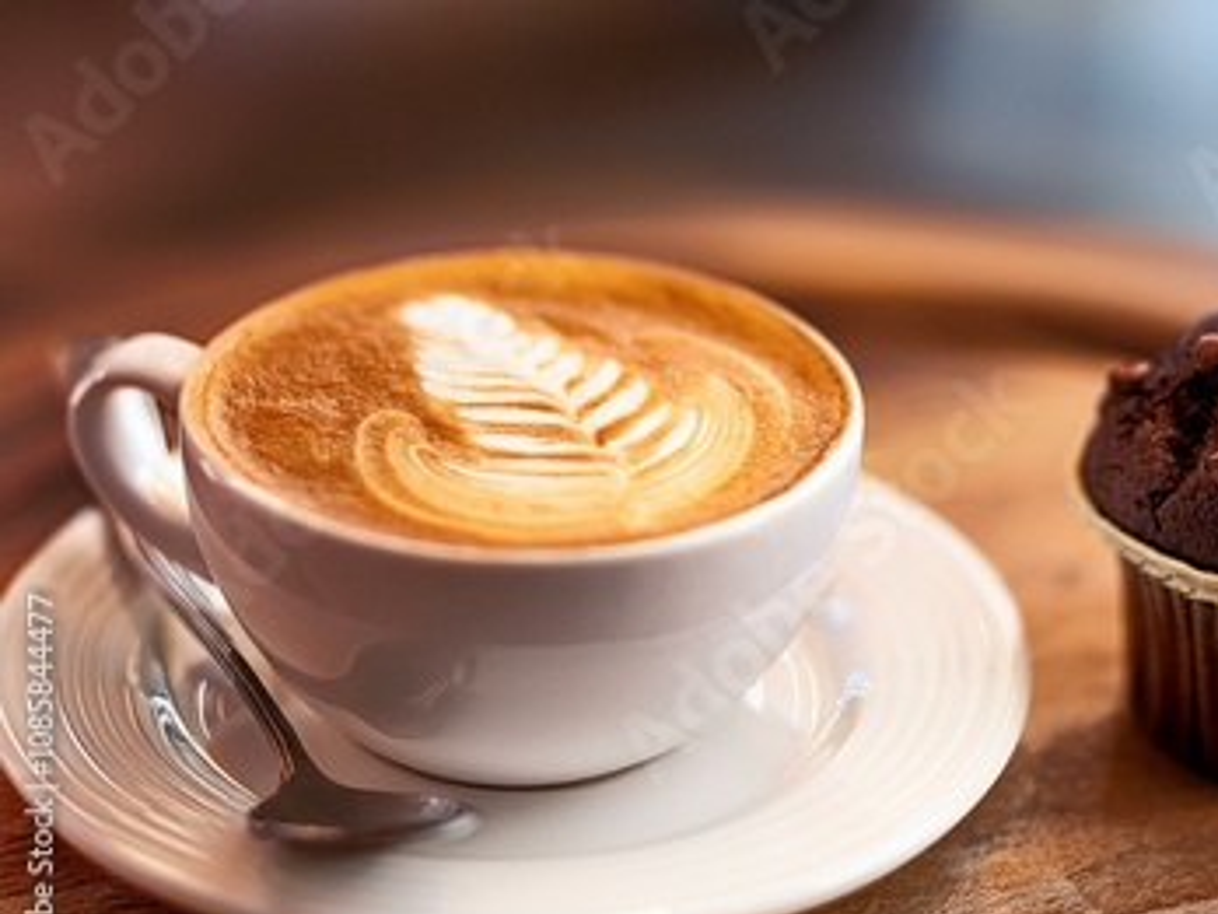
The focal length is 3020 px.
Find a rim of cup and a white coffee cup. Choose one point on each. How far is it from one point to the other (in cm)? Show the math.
Rim of cup: pixel (547, 551), depth ≈ 40.9 cm
White coffee cup: pixel (477, 607), depth ≈ 40.9 cm
Gap across the image ≈ 1.2 cm
Depth gap = 40.9 - 40.9 = 0.0 cm
Straight-line distance = √(gap across the image² + depth gap²) = √(1.2² + 0.0²) = 1.2 cm
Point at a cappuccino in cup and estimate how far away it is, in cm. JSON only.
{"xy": [498, 499], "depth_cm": 42.4}
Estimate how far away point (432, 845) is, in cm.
42.2
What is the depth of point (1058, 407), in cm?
58.0
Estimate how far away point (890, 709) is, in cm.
46.4
